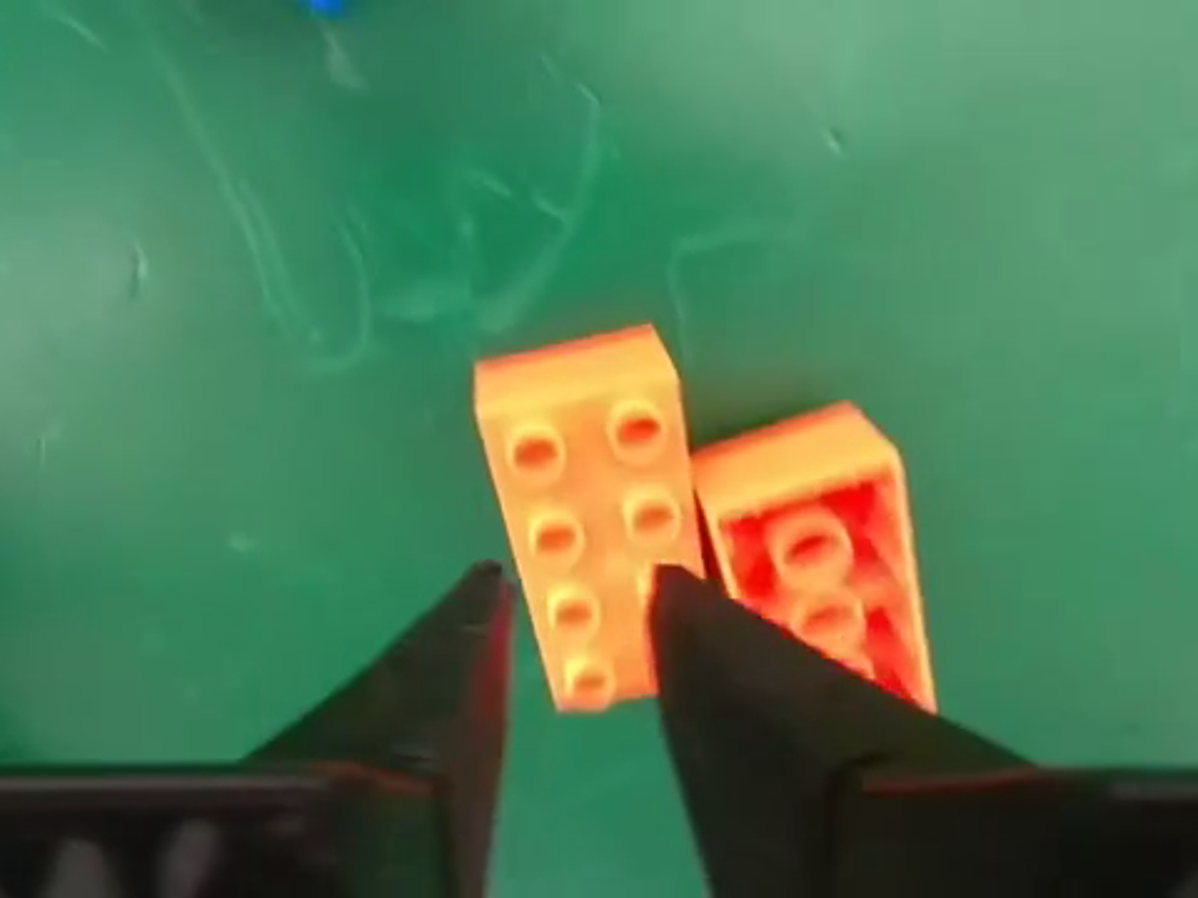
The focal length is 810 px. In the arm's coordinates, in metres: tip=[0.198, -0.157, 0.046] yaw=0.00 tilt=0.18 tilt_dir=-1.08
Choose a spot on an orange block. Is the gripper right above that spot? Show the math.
Orange block: at (580, 510)
Where the gripper would land: (564, 522)
Error right in the picture ≈ 0.003 m
Error up in the picture ≈ 0.001 m
Picture right, in the arm's axes = (cos(yaw), sin(yaw)) = (cos(0.00), sin(0.00)) = (1.000, 0.000)
Picture up, in the arm's axes = (-sin(yaw), cos(yaw)) = (0.000, 1.000)
Move = error right * picture right + error up * picture up = 0.003 * (1.000, 0.000) + 0.001 * (0.000, 1.000) = (0.003, 0.001) m
Target = tip + move = (0.198, -0.157) + (0.003, 0.001) = (0.201, -0.156) m
Length of the move = sqrt(0.003^2 + 0.001^2) = 0.003 m
Lined up (within 0.02 m)? 0.003 < 0.02, so yes
